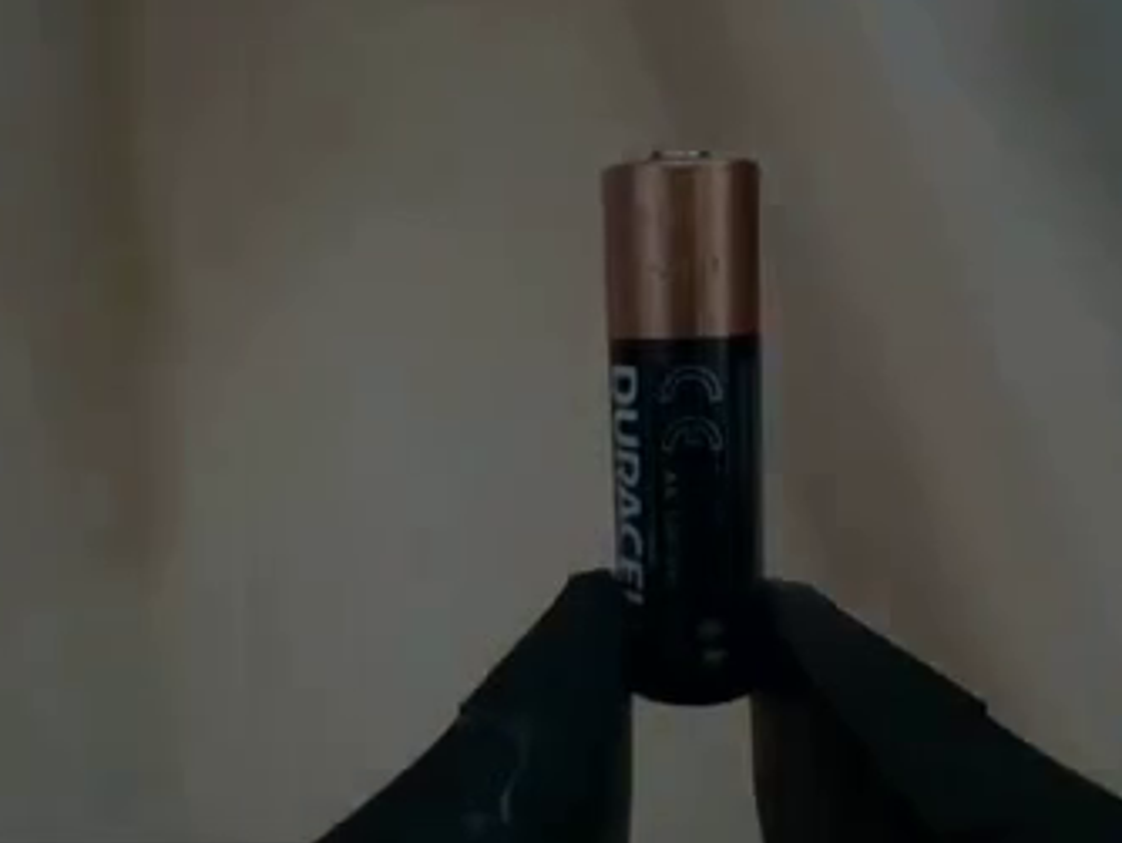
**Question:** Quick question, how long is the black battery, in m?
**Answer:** About 0.047m.

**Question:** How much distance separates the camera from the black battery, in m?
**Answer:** About 0.095m.

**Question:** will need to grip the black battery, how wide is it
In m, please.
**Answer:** About 0.013m.

